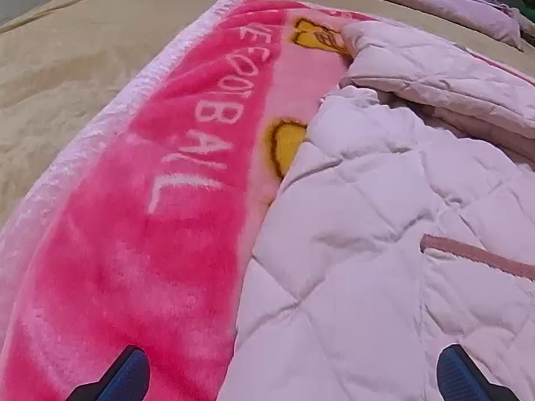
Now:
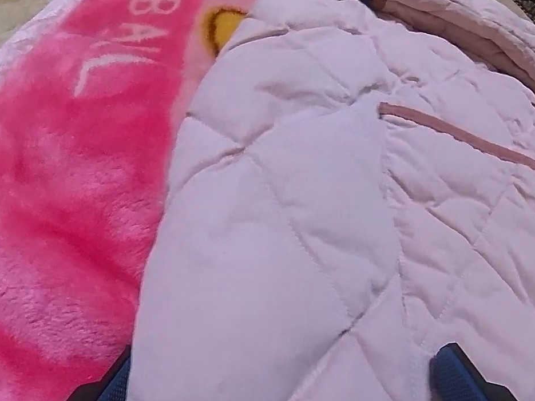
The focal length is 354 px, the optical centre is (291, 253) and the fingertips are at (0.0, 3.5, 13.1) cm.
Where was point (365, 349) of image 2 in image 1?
out of view
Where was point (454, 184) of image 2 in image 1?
[482, 316]
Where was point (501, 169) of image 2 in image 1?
[529, 292]
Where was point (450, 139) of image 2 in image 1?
[483, 267]
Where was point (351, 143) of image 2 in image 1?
[391, 287]
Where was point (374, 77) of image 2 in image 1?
[418, 209]
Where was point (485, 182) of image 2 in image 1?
[511, 310]
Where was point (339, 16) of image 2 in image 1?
[389, 136]
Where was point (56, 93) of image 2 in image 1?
[132, 207]
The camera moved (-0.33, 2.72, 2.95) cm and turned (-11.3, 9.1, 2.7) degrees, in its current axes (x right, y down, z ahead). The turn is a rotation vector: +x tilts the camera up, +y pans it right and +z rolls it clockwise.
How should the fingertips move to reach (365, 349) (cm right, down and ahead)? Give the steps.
In image 1: out of view, so can't triangulate
Estimated depth: about 9.7 cm
Right of the camera = (x - centre x) * depth / focal length = (365 - 291) * 9.7 / 354 = 2.0 cm
Down from the camera = (y - centre y) * depth / focal length = (349 - 253) * 9.7 / 354 = 2.6 cm
From the fingertips = (right, down, depth) - fingertips = (2.0, 2.6, 9.7) - (0.0, 3.5, 13.1) = (2.0, -0.9, -3.4) cm
Between the fingers? maybe
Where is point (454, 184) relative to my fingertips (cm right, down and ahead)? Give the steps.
In image 1: (482, 316)
Lens distortion: too large to triangulate
Estimated depth: about 15.4 cm
Right of the camera: about 7.8 cm
Down from the camera: about -3.3 cm
From the fingertips = (right, down, depth) - fingertips = (7.8, -3.3, 15.4) - (0.0, 3.5, 13.1) = (7.8, -6.8, 2.3) cm
Between the fingers? no
